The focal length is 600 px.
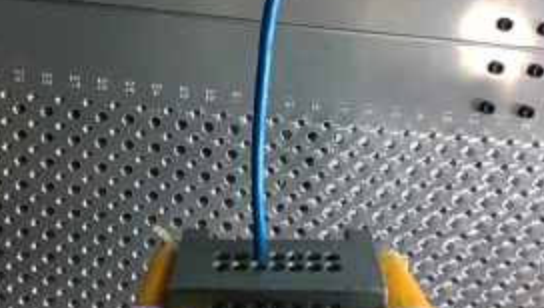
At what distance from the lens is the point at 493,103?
453 mm

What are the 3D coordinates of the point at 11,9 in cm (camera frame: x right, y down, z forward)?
(-18.5, -10.2, 43.2)

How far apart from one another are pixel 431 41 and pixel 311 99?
96mm

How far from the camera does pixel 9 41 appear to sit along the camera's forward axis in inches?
17.25

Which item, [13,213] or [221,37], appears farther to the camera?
[13,213]

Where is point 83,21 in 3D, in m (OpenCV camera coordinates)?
(-0.135, -0.095, 0.435)

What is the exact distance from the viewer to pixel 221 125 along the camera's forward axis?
0.456 meters

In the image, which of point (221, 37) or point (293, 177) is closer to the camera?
point (221, 37)

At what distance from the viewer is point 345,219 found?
1.567 feet

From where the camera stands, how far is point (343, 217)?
0.477 m

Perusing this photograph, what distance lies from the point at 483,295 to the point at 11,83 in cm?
40.7

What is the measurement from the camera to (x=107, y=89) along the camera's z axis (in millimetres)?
448

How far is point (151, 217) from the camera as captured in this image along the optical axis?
0.476 m

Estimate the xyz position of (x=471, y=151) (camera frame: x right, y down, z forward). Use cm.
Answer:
(15.4, -0.2, 46.6)

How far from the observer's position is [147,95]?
1.475 feet

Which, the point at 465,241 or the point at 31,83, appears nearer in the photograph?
the point at 31,83

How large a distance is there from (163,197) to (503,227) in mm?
273

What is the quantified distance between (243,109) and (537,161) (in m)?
0.230

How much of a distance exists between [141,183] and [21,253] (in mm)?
115

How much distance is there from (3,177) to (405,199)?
313 mm

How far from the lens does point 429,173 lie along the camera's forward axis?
46.8 centimetres
